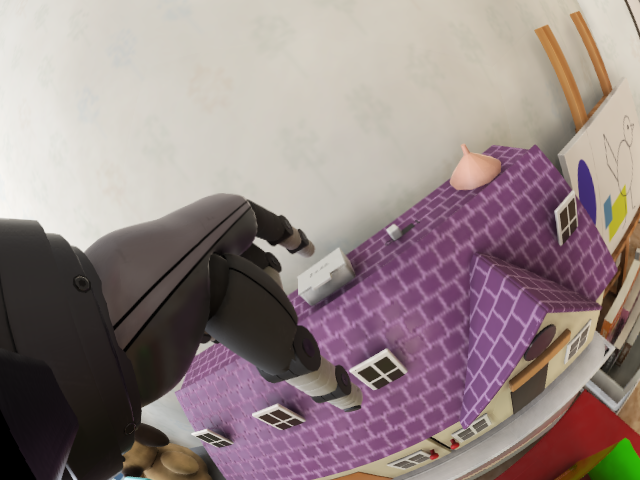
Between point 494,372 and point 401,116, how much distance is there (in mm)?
318

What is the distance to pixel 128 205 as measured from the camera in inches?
12.41

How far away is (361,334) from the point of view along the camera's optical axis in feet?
0.772

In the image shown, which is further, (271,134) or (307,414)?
(271,134)

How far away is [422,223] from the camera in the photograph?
26.3 centimetres

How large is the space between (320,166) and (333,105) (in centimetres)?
8.3

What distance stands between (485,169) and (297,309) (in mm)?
270

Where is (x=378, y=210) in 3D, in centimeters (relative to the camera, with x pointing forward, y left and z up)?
(35.5, -8.3, 4.2)

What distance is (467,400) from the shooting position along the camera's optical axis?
0.597ft

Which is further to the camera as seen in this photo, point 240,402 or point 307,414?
point 240,402

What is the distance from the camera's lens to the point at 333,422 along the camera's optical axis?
0.224m

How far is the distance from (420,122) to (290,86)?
18.3 centimetres

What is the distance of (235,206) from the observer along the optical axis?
0.105 meters

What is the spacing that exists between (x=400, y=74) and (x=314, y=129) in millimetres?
145

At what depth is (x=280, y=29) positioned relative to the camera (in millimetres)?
251

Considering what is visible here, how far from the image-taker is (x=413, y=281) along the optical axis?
0.229 m

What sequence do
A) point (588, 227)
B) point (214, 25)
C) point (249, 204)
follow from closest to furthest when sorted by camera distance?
point (249, 204) → point (588, 227) → point (214, 25)

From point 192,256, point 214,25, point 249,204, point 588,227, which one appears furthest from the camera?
point 214,25

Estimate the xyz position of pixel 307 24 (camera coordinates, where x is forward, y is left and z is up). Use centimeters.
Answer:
(25.1, 1.6, 28.2)

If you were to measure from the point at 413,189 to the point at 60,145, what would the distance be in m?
0.600

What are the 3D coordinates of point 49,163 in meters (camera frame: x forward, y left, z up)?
(0.262, 0.494, 0.140)

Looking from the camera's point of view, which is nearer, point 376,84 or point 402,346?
point 402,346

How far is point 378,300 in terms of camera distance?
0.777ft
